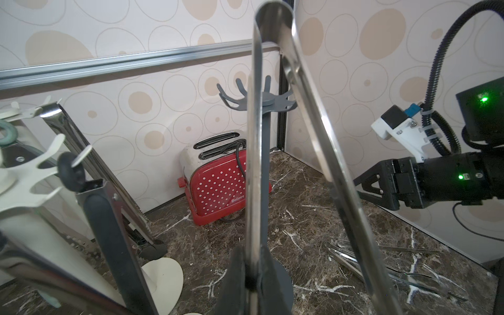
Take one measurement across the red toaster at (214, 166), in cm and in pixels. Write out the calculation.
Physical size ≈ 23.3 cm
Edges: (204, 139), (233, 212)
Size in the image = sqrt((233 - 204)^2 + (212 - 139)^2) = 79 px
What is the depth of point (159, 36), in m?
0.462
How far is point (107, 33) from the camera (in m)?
0.401
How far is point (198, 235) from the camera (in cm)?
51.8
